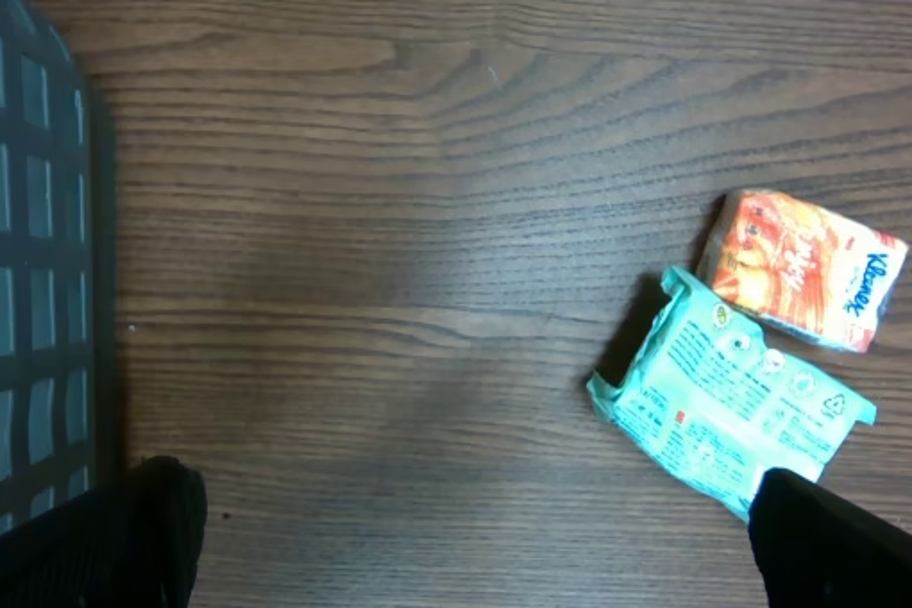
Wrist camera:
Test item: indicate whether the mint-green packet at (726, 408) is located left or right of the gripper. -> Right
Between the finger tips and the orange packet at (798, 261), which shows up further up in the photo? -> The orange packet at (798, 261)
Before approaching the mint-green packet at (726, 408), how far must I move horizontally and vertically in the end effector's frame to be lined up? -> 111 millimetres to the right, then 84 millimetres down
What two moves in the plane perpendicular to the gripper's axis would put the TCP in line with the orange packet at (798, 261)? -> 141 millimetres to the right, then 27 millimetres down
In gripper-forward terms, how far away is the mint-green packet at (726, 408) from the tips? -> About 132 millimetres
